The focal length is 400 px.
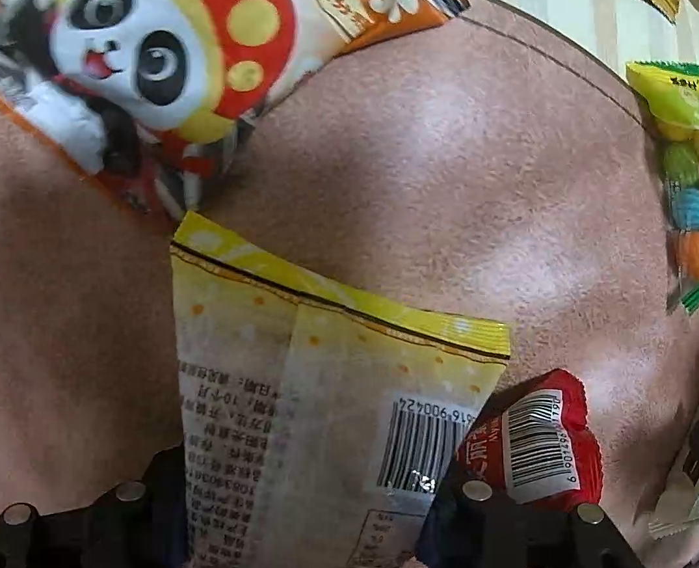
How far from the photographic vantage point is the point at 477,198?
101 millimetres

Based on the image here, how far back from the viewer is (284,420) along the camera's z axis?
7.3cm

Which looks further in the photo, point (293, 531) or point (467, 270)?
point (467, 270)

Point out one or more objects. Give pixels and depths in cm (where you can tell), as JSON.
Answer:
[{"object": "yellow-and-white snack packet", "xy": [316, 407], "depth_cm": 7.4}, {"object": "panda-print bag", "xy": [167, 49]}, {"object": "small red packet", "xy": [545, 440]}]

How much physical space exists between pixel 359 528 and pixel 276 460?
2.4cm

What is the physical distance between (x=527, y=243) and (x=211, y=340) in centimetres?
8.7

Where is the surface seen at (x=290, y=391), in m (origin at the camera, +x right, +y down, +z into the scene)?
(-0.011, 0.020, 0.073)

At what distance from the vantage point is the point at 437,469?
0.078 metres

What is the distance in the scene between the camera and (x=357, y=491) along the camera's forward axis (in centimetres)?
7.5

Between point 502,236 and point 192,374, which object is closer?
point 192,374

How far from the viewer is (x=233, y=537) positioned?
69 mm

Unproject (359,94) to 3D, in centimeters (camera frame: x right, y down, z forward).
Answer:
(0.3, -4.8, 9.3)

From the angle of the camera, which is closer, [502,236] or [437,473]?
[437,473]

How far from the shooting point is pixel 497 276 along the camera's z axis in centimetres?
10.6

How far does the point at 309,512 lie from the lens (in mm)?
73

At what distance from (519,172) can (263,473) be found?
0.324 ft

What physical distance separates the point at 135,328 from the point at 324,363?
5.6cm

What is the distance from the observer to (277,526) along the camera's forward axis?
71 mm
